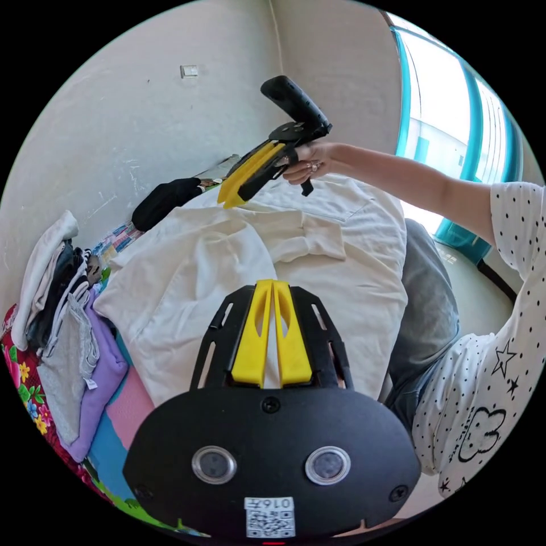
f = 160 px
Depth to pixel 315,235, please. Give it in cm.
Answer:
25.3 centimetres.
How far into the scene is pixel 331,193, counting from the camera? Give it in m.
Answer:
0.405 metres.
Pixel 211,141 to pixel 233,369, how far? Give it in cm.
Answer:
120.1 centimetres.
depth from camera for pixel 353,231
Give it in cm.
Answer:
29.0 centimetres.
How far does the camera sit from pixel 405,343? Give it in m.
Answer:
0.315 metres.
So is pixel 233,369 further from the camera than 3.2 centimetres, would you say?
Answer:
Yes.
